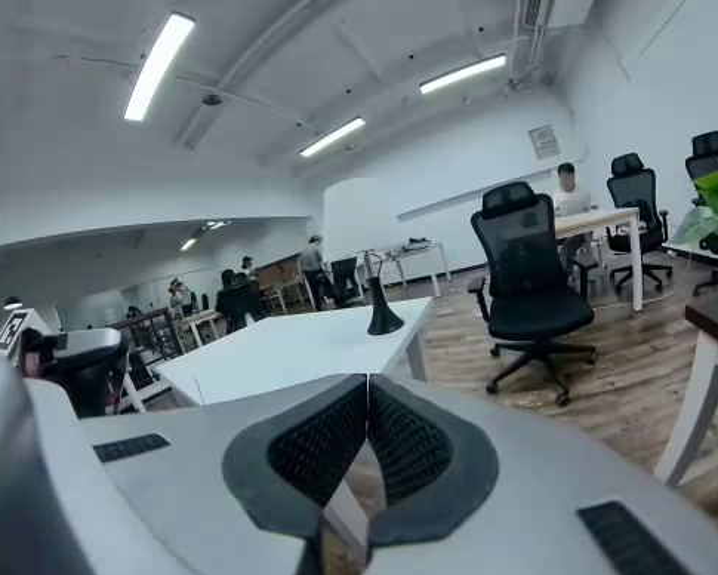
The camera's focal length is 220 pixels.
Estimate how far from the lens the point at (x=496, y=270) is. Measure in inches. 50.7 in from the camera.
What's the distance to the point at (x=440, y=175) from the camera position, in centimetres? That's 378.6 cm.
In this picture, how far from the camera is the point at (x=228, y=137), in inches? The point at (x=228, y=137) sits about 122.7 in away.
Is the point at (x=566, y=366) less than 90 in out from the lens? yes
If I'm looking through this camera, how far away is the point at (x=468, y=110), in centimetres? About 313.1 cm from the camera.
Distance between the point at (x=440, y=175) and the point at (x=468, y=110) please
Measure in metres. About 1.383 m apart.
